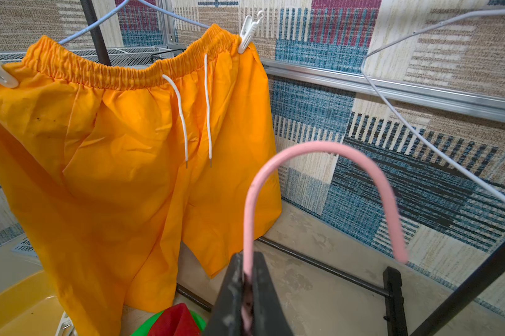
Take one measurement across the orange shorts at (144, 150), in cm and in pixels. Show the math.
Real size ≈ 43.8 cm
Opposite edges: (99, 64), (210, 275)
Apparent size = sqrt((210 - 99)^2 + (275 - 64)^2) = 238 px
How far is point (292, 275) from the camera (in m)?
0.48
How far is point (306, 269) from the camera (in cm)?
49.0
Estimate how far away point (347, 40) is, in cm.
43.5
